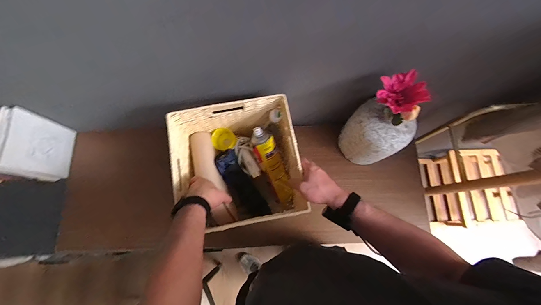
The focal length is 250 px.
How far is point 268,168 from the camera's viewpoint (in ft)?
2.289

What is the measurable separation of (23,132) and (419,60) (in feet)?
3.378

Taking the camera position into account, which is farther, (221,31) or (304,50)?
(221,31)

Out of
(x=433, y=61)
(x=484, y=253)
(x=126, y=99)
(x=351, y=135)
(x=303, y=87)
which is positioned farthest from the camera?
(x=484, y=253)

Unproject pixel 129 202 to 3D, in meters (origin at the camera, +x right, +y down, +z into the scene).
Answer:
(-0.480, 0.170, 0.839)

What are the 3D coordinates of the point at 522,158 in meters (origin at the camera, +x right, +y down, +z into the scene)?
(0.825, 0.021, 0.807)

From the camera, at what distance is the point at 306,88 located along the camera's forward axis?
2.673 feet

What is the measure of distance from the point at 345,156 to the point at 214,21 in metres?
0.648

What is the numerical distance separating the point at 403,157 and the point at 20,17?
1256 mm

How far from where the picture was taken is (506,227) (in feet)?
4.034

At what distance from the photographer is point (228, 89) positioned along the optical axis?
3.118 feet

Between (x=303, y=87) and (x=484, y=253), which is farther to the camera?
(x=484, y=253)

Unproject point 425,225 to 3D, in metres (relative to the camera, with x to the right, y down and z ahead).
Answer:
(0.507, 0.238, 0.806)

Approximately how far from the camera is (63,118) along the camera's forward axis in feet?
2.736

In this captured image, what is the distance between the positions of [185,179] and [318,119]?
46.8 centimetres

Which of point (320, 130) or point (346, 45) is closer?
point (346, 45)

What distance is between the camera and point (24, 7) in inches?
28.66

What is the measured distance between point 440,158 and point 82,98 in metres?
1.798

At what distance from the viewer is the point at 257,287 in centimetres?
48.9

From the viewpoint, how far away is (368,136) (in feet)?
2.175

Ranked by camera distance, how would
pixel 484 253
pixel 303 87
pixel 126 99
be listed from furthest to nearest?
pixel 484 253 → pixel 126 99 → pixel 303 87

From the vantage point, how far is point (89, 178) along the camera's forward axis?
79.6 centimetres

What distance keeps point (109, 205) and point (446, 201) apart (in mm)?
1742
